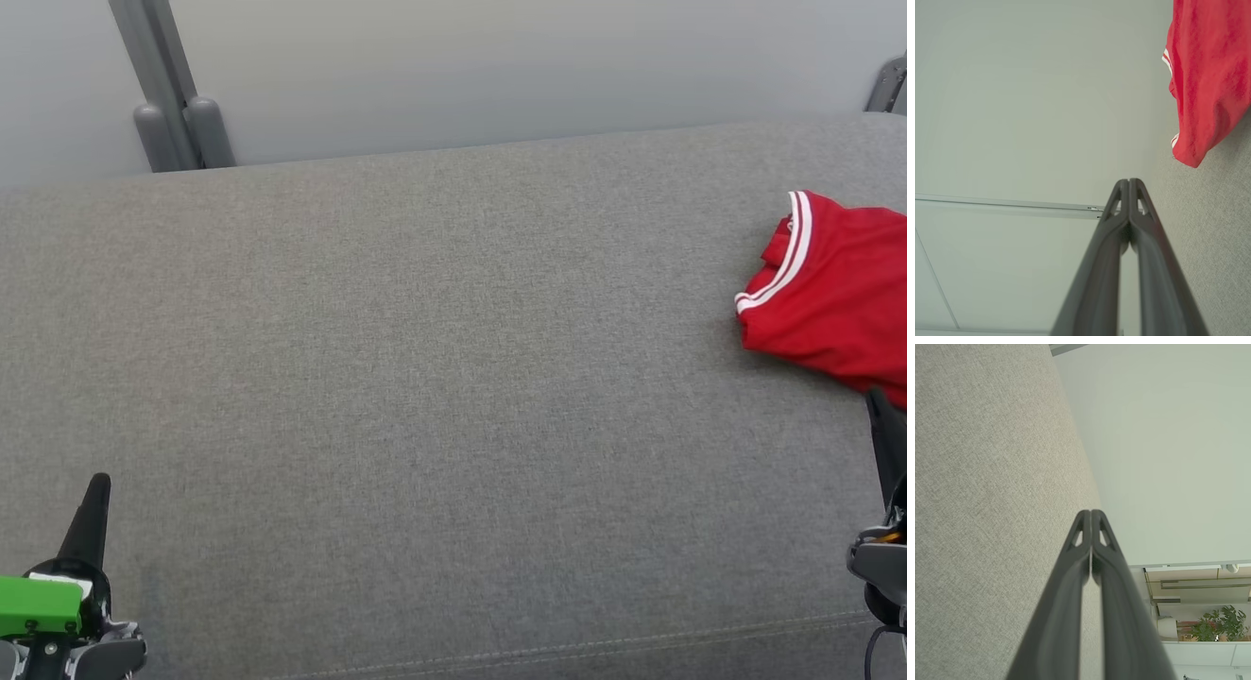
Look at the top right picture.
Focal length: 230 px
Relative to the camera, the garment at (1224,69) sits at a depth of 139 mm.
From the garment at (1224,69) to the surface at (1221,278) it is 175 mm.
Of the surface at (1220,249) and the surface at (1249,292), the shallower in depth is the surface at (1249,292).
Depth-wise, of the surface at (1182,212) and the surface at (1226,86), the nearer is the surface at (1226,86).
